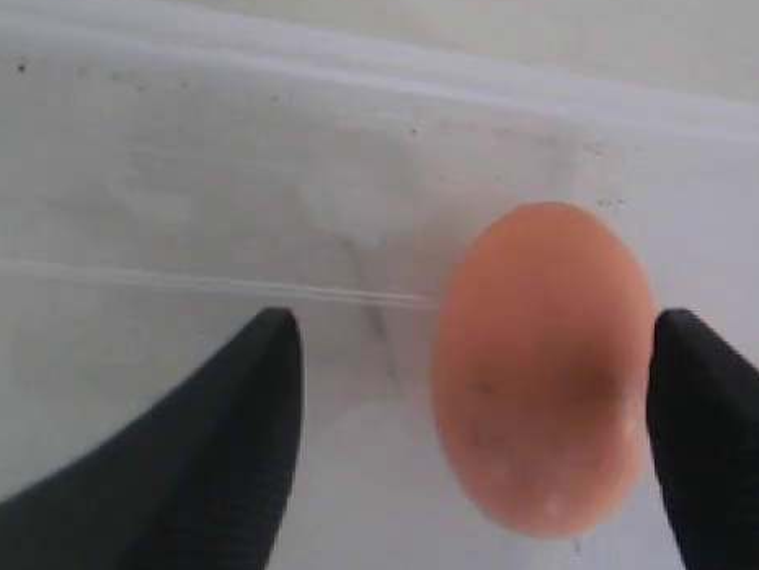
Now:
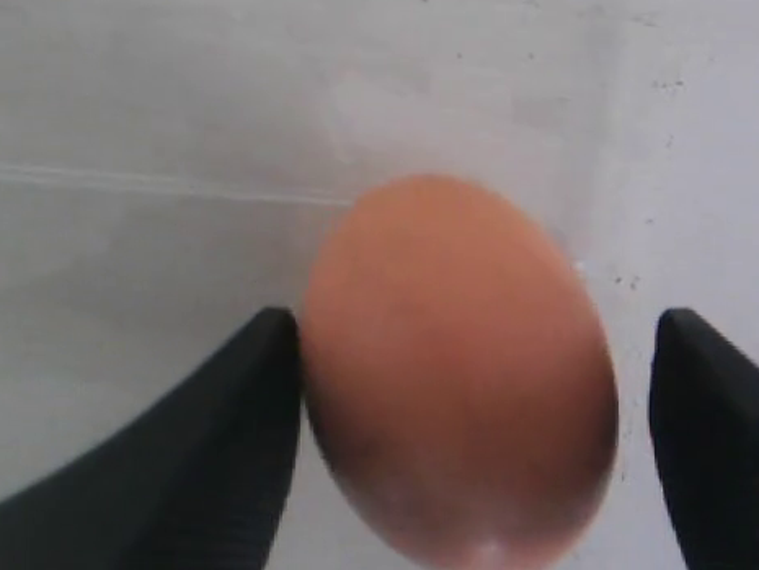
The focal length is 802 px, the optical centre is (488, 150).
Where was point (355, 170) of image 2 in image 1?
[354, 268]
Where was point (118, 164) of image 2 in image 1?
[165, 260]
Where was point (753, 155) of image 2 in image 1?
[683, 261]
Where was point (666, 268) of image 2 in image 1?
hidden
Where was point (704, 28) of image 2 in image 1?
[640, 157]
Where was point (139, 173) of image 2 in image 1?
[181, 268]
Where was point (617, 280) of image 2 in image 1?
hidden
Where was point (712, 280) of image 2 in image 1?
hidden
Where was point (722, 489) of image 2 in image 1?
on the gripper
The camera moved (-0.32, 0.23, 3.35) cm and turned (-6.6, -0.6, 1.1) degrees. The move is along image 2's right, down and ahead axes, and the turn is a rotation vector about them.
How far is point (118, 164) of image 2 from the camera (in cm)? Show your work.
In image 1: (165, 260)
Lens distortion: small
With the camera's turn undone = (165, 260) rotated by (6.6, 0.6, -1.1) degrees = (179, 173)
Shift in x = 179 - 118 = 61 px
Pixels from centre = 179 - 488 = -309 px
Depth = (focal length · move right - pixels from centre · move ahead) / shift = (802 · (-0.32) - (-309) · 3.35) / 61 = (-256.64 - (-1035.15)) / 61 = 778.51 / 61 = 12.8 cm
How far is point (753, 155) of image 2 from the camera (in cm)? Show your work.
In image 1: (683, 261)
Lens distortion: small
With the camera's turn undone = (683, 261) rotated by (6.6, 0.6, -1.1) degrees = (691, 164)
Shift in x = 691 - 753 = -62 px
Pixels from centre = 691 - 488 = 203 px
Depth = (focal length · move right - pixels from centre · move ahead) / shift = (802 · (-0.32) - 203 · 3.35) / (-62) = (-256.64 - 680.05) / (-62) = -936.69 / (-62) = 15.1 cm
